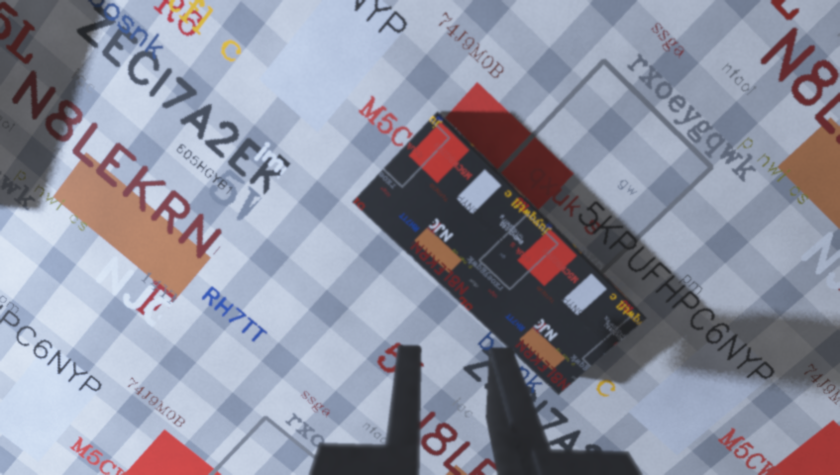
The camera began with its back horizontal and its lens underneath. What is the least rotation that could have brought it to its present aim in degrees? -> 13 degrees
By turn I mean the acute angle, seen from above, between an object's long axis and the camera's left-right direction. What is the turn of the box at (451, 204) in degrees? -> 44 degrees
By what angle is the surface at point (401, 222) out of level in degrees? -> 0 degrees
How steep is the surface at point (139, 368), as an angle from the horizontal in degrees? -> 0 degrees
